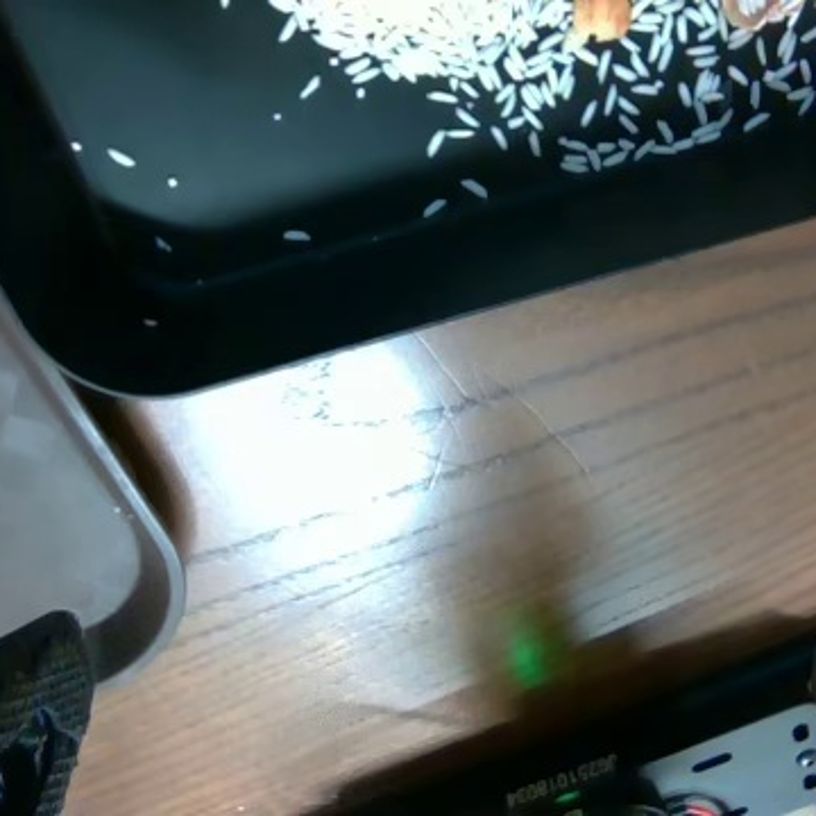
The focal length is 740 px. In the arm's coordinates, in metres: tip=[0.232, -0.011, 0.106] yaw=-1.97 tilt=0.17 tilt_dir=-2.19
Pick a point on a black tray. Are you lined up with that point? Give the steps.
Black tray: pixel (168, 298)
Going straight down, the gripper lands at: (367, 335)
Offset right in the image ~ -0.049 m
Offset up in the image ~ 0.015 m
Image right, in the arm's axes = (cos(yaw), sin(yaw)) = (cos(-1.97), sin(-1.97)) = (-0.389, -0.921)
Image up, in the arm's axes = (-sin(yaw), cos(yaw)) = (0.921, -0.389)
Move = offset right * image right + offset up * image up = -0.049 * (-0.389, -0.921) + 0.015 * (0.921, -0.389) = (0.033, 0.039) m
New position = tip + move = (0.232, -0.011) + (0.033, 0.039) = (0.265, 0.028) m
Distance to move = sqrt(0.033**2 + 0.039**2) = 0.051 m
Lined up (within 0.02 m)? 0.051 >= 0.02, so no
